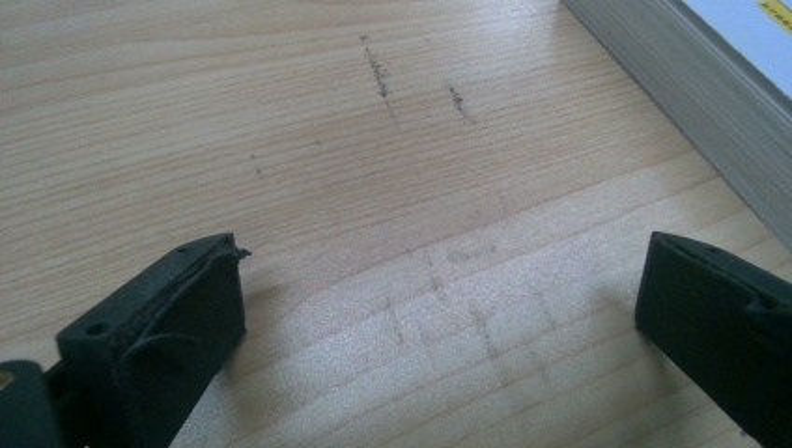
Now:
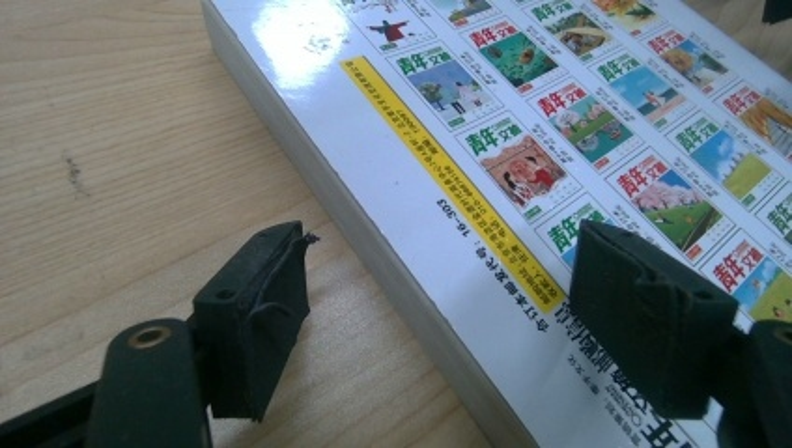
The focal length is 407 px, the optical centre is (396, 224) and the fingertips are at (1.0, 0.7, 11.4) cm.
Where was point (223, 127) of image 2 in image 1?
[585, 72]
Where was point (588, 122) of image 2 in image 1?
out of view
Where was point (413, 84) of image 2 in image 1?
out of view
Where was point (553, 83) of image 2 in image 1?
out of view
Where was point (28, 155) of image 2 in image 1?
[418, 82]
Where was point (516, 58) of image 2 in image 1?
out of view
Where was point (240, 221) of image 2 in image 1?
[620, 164]
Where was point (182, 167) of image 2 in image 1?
[554, 105]
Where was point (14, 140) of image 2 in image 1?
[403, 68]
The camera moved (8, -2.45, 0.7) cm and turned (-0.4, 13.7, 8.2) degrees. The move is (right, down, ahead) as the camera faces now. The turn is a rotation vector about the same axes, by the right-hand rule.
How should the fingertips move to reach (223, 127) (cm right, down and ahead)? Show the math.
Match in image 1: (585, 72)
Lens distortion: small
Corrected for the turn = (585, 72) rotated by (0.4, -13.7, -8.2) degrees = (456, 62)
Disparity in x = 456 - 223 = 233 px
Pixels from centre = 456 - 396 = 60 px
Depth = (focal length * move right - pixels from centre * move ahead) / disparity = (407 * 8 - 60 * 0.7) / 233 = (3256 - 42) / 233 = 3214 / 233 = 13.8 cm
Right of the camera = (x - centre x) * depth / focal length = (223 - 396) * 13.8 / 407 = -5.9 cm
Down from the camera = (y - centre y) * depth / focal length = (127 - 224) * 13.8 / 407 = -3.3 cm
From the fingertips = (right, down, depth) - fingertips = (-5.9, -3.3, 13.8) - (1.0, 0.7, 11.4) = (-6.9, -4.0, 2.4) cm
Between the fingers? no
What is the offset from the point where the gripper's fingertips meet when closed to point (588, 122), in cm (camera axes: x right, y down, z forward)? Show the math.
Match in image 1: out of view, so can't triangulate
Depth ≈ 13.6 cm
Right of the camera = (x - centre x) * depth / focal length = (588 - 396) * 13.6 / 407 = 6.4 cm
Down from the camera = (y - centre y) * depth / focal length = (122 - 224) * 13.6 / 407 = -3.4 cm
From the fingertips = (right, down, depth) - fingertips = (6.4, -3.4, 13.6) - (1.0, 0.7, 11.4) = (5.4, -4.1, 2.2) cm
Between the fingers? no
